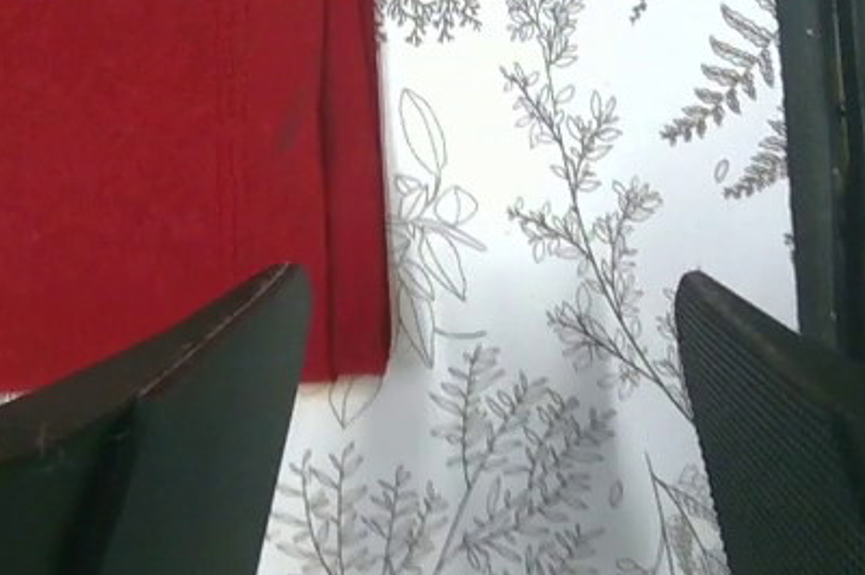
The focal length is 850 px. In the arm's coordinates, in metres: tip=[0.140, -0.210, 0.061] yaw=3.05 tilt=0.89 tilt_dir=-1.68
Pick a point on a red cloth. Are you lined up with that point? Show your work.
Red cloth: at (100, 102)
Where the gripper would land if it went straight down: (484, 264)
Error right in the image ≈ -0.088 m
Error up in the image ≈ 0.037 m
Image right, in the arm's axes = (cos(yaw), sin(yaw)) = (cos(3.05), sin(3.05)) = (-0.996, 0.091)
Image up, in the arm's axes = (-sin(yaw), cos(yaw)) = (-0.091, -0.996)
Move = error right * image right + error up * image up = -0.088 * (-0.996, 0.091) + 0.037 * (-0.091, -0.996) = (0.084, -0.045) m
Goal = tip + move = (0.140, -0.210) + (0.084, -0.045) = (0.224, -0.255) m
Length of the move = sqrt(0.084^2 + (-0.045)^2) = 0.095 m
Lined up (within 0.02 m)? 0.095 >= 0.02, so no
